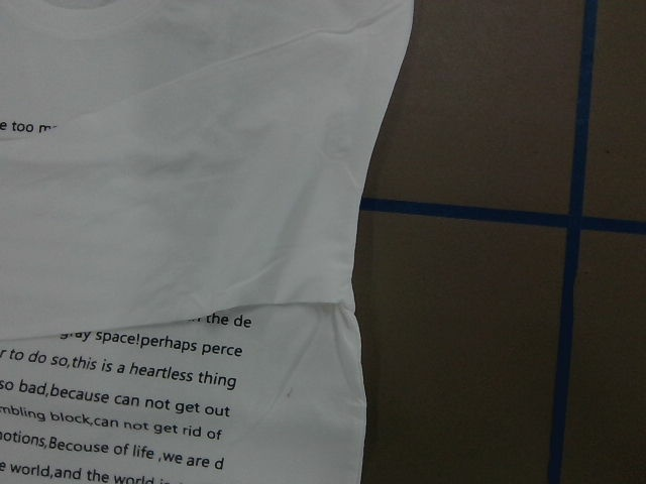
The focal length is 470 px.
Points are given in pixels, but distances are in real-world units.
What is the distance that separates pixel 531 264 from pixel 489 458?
15.0 cm

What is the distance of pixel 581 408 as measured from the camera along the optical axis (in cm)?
35.0

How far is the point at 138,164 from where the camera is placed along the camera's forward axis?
1.206 feet

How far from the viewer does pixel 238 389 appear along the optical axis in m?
0.35

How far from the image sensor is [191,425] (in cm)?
35.5

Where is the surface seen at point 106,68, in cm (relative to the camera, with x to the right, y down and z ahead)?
(-17.5, -13.9, 37.5)

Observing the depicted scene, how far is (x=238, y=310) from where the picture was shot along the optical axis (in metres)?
0.36

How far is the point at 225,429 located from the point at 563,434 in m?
0.25

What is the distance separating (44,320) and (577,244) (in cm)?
41.6

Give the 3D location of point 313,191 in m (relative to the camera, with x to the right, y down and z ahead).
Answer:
(-0.008, -0.038, 0.360)

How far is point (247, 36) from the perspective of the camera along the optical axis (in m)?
0.37

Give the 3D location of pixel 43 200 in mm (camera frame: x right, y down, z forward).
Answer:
(-222, -32, 368)

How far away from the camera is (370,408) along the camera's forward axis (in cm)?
35.5

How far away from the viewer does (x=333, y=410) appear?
35.1cm

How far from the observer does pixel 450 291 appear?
0.36 m

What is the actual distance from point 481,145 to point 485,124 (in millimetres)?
17

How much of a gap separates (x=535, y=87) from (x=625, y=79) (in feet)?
0.23

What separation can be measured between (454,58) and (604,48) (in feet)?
0.38
